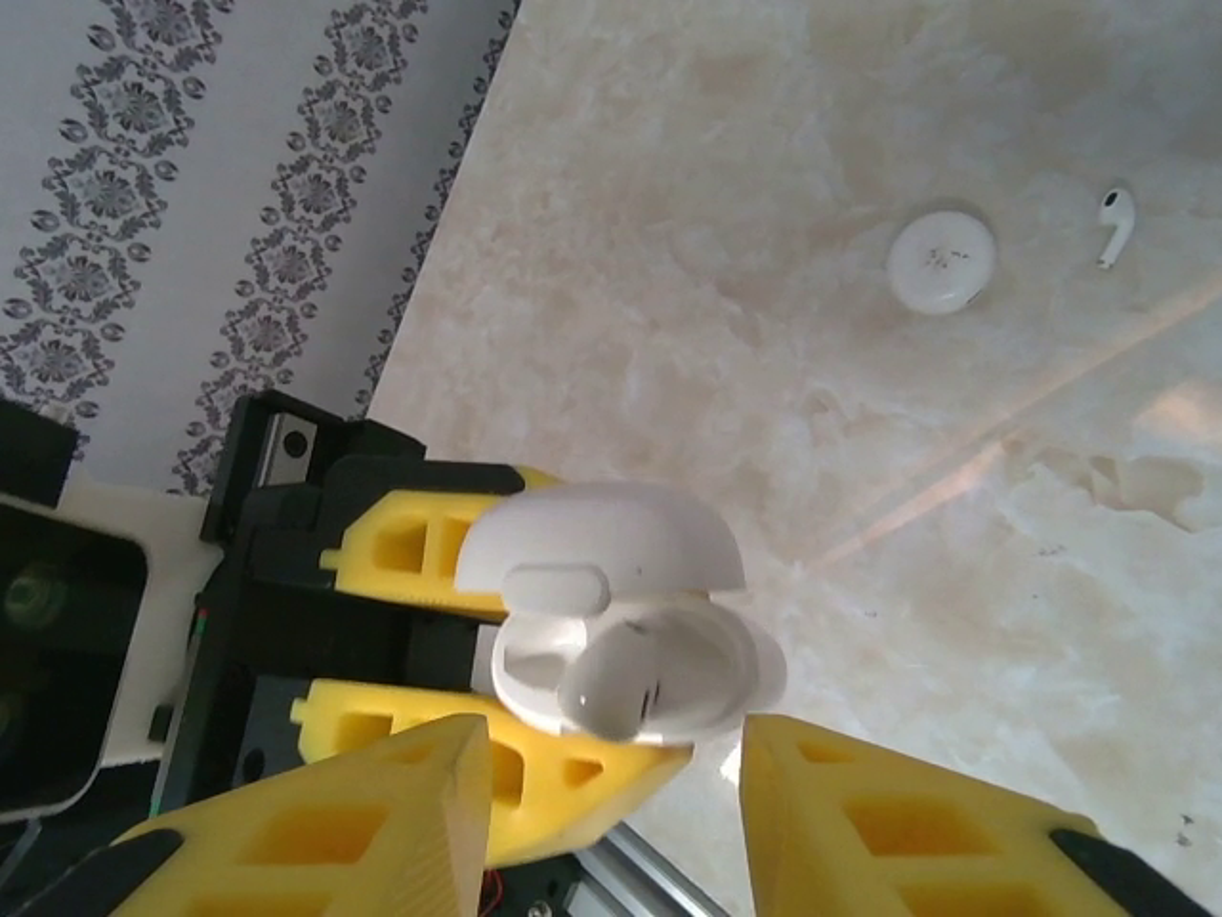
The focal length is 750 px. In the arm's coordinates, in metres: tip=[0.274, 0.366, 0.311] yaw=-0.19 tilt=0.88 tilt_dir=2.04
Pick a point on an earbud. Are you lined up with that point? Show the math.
Earbud: pixel (1117, 211)
Spot straight below the gripper: (711, 728)
Error right in the picture ≈ 0.061 m
Error up in the picture ≈ 0.192 m
Picture right, in the arm's axes = (cos(yaw), sin(yaw)) = (cos(-0.19), sin(-0.19)) = (0.982, -0.189)
Picture up, in the arm's axes = (-sin(yaw), cos(yaw)) = (0.189, 0.982)
Move = error right × picture right + error up × picture up = 0.061 × (0.982, -0.189) + 0.192 × (0.189, 0.982) = (0.096, 0.177) m
Target = tip + move = (0.274, 0.366) + (0.096, 0.177) = (0.370, 0.543) m
Distance to move = √(0.096² + 0.177²) = 0.201 m
Lined up (within 0.02 m)? 0.201 ≥ 0.02, so no
